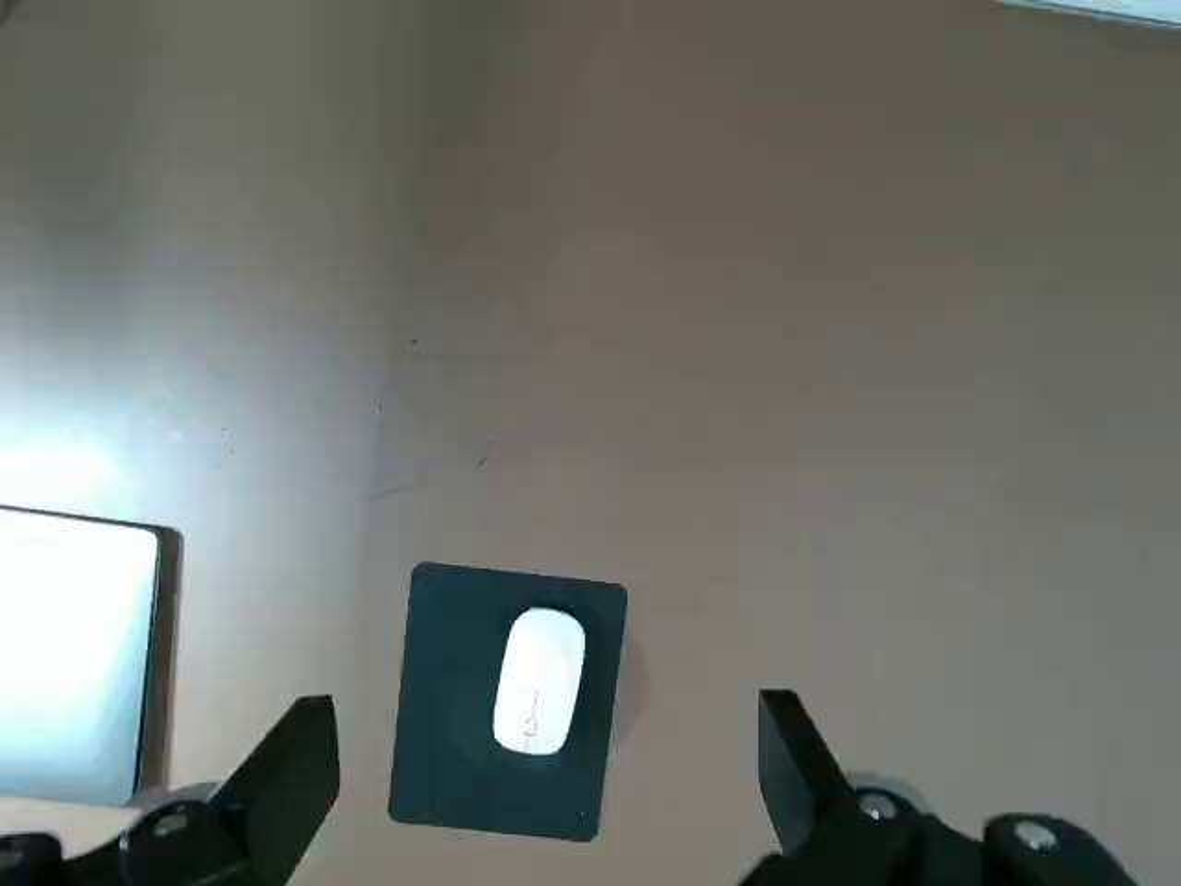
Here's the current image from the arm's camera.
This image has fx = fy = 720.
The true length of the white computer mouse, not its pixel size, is 11 cm.
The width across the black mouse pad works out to 16 cm.
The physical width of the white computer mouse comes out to 6 cm.
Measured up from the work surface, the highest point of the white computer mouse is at 3 cm.
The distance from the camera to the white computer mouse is 52 cm.
